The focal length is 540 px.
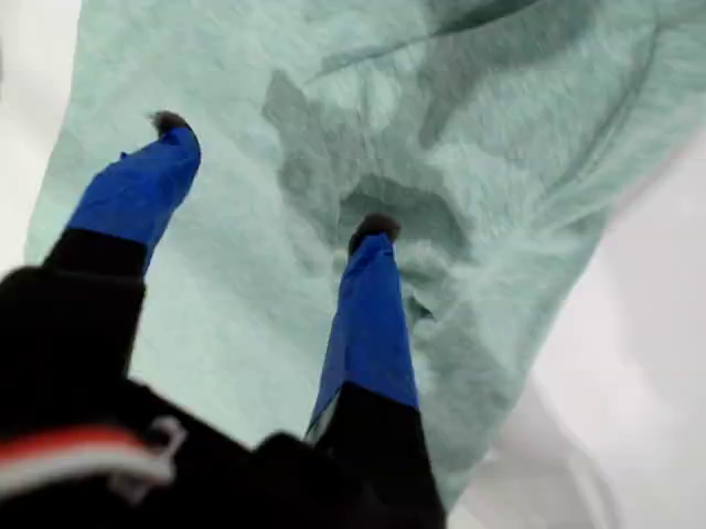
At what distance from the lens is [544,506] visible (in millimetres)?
218

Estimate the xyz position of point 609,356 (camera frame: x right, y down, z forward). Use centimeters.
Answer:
(9.0, 3.2, 19.0)

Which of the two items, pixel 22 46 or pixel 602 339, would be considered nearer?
pixel 602 339

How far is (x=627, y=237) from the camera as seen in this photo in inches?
6.95

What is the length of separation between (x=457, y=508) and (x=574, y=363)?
0.287 feet

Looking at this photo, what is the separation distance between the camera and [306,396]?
24.8cm

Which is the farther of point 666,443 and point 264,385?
point 264,385

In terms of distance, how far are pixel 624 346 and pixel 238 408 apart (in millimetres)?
178

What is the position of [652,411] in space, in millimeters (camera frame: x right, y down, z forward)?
(104, 51, 188)

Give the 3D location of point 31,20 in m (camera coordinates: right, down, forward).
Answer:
(-0.159, -0.123, 0.273)

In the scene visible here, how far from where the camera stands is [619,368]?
0.621 feet

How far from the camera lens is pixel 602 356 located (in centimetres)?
19.1

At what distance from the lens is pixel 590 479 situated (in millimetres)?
207

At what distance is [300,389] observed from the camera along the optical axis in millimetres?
249

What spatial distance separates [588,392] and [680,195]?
0.07 metres

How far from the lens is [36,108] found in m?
0.29

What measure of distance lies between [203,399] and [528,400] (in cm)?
16.3

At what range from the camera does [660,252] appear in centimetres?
17.4

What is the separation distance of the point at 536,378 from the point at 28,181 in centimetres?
28.4

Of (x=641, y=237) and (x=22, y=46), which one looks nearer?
(x=641, y=237)
